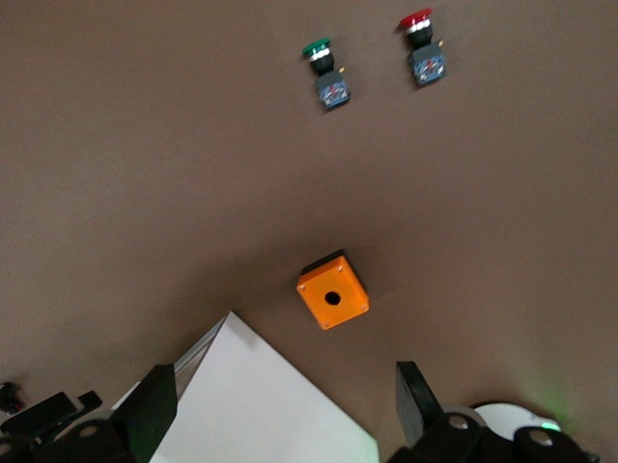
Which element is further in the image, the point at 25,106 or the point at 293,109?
the point at 25,106

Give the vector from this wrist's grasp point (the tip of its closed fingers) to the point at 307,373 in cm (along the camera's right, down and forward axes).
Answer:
(0.5, 18.0, 47.1)

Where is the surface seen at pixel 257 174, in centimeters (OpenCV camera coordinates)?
(-7.7, -8.4, 53.3)

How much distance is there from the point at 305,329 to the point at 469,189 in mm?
327

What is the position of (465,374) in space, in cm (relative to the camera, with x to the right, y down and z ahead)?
(25.1, 23.0, 60.1)

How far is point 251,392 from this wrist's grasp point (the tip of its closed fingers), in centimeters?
38.0

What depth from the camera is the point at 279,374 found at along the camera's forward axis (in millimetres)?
581

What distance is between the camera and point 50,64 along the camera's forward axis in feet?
1.691

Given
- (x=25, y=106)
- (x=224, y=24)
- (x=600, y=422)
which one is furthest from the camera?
(x=600, y=422)

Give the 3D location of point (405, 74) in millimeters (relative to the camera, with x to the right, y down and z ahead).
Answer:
(119, -200, 470)

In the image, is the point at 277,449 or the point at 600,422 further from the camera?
the point at 600,422

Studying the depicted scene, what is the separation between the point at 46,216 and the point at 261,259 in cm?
35.5

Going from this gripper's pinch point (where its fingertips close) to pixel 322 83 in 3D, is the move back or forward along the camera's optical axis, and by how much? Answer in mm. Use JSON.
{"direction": "forward", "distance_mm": 298}

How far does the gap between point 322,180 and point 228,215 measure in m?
0.150

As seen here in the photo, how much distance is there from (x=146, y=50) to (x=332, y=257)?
0.382 m

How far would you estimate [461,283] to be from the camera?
55.1 cm

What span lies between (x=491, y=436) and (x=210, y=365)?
0.431 m

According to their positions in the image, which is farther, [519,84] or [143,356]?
[143,356]

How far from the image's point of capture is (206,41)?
484mm

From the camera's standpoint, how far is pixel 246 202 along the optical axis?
54.9cm

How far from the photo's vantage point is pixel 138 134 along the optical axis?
534 millimetres

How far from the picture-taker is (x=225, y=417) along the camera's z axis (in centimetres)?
43.9

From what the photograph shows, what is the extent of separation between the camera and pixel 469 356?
589 millimetres

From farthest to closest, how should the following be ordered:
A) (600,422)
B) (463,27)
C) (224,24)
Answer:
(600,422), (224,24), (463,27)

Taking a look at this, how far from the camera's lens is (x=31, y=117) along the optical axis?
54.3cm

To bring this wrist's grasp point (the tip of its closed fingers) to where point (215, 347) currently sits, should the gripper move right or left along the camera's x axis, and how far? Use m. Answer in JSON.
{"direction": "left", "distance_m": 0.120}

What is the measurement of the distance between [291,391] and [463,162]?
16.48 inches
